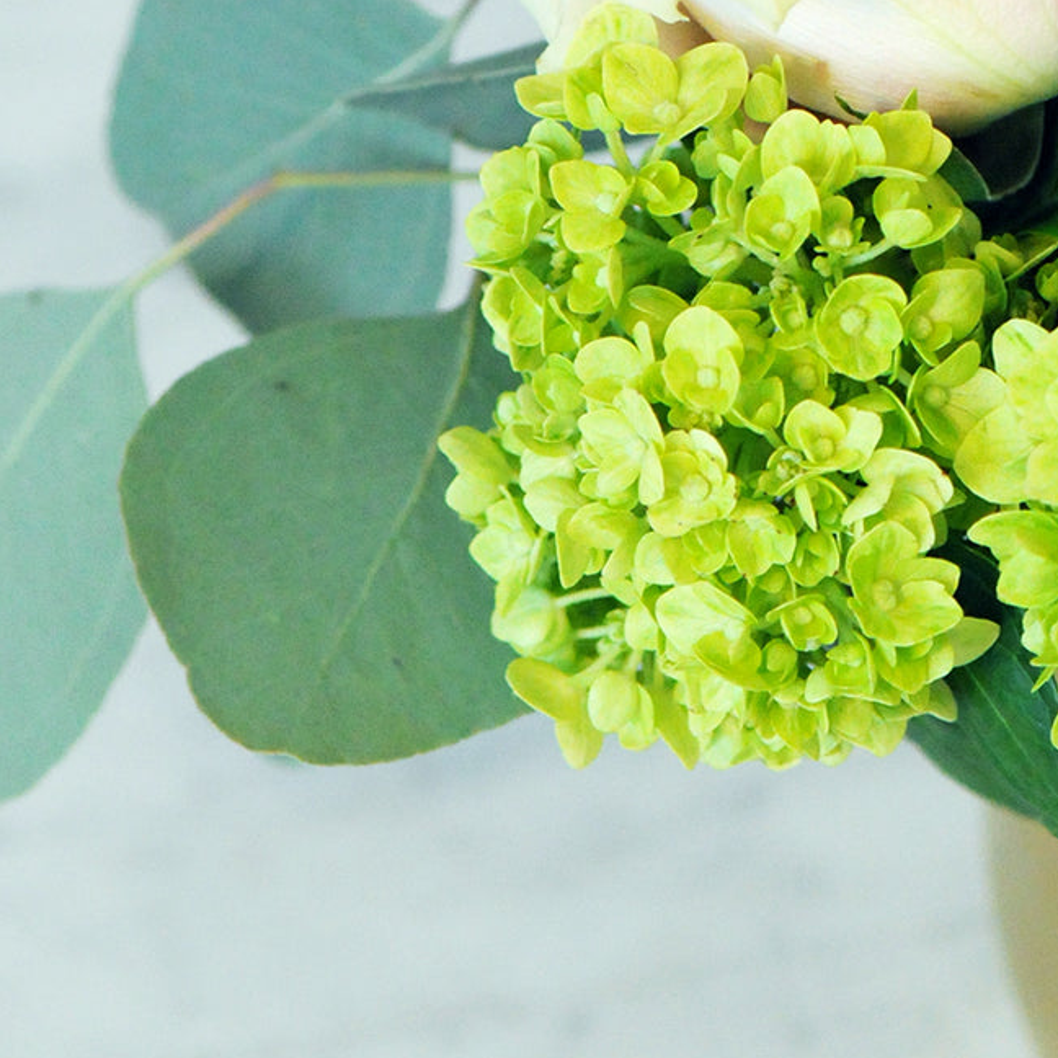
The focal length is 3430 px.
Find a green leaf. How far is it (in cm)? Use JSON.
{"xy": [324, 536], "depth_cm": 38.6}
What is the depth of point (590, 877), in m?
0.503
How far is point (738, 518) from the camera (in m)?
0.309
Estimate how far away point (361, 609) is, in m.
0.378
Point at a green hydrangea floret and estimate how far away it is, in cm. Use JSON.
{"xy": [725, 408], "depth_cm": 30.8}
